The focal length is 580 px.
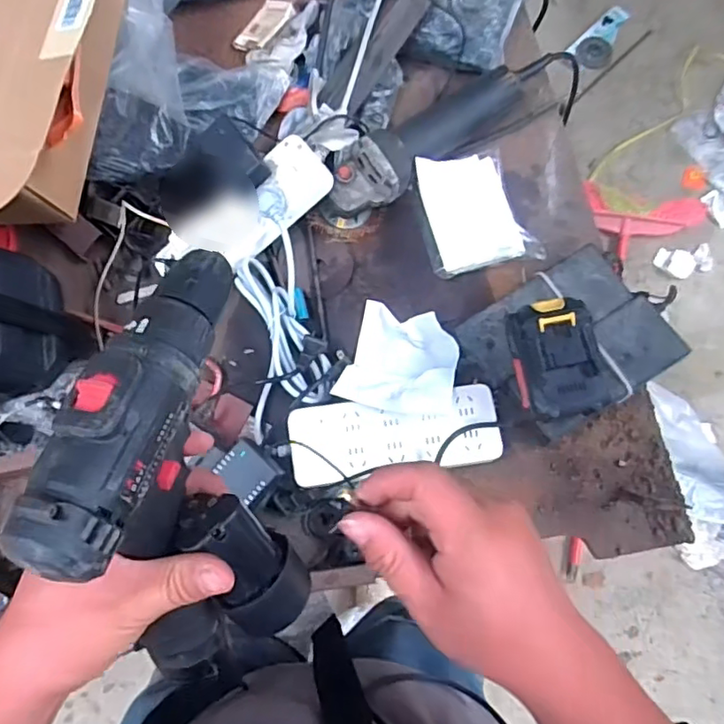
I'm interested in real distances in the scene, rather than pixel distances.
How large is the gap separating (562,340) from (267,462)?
0.314m

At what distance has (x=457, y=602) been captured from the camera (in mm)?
277

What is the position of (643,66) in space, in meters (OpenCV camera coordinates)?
(0.701, -0.735, 1.462)

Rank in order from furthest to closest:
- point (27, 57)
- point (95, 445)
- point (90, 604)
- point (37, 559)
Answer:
point (27, 57)
point (90, 604)
point (95, 445)
point (37, 559)

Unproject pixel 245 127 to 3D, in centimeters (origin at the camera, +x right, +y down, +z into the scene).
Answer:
(-14.7, -29.7, 73.6)

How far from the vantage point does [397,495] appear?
29.3cm

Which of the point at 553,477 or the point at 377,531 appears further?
the point at 553,477

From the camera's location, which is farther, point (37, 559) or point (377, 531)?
point (377, 531)

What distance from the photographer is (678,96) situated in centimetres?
143.3

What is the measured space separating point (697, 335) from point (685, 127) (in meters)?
0.505

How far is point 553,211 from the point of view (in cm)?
70.5

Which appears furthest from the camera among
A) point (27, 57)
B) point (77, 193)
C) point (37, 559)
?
point (77, 193)

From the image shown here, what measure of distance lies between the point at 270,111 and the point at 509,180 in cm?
31.3

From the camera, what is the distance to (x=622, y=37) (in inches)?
59.11

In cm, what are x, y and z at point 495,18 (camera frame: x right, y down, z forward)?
(16.2, -41.8, 71.4)

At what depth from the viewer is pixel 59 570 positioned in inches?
9.22

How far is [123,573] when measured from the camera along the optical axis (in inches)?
11.23

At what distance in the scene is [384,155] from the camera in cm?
64.3

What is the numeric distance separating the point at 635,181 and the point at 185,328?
1.390m

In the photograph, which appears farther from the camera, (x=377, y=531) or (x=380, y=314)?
(x=380, y=314)

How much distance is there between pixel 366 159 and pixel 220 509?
0.468m

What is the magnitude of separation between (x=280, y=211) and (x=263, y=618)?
1.457 ft

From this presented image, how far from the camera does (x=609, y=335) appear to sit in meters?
0.619
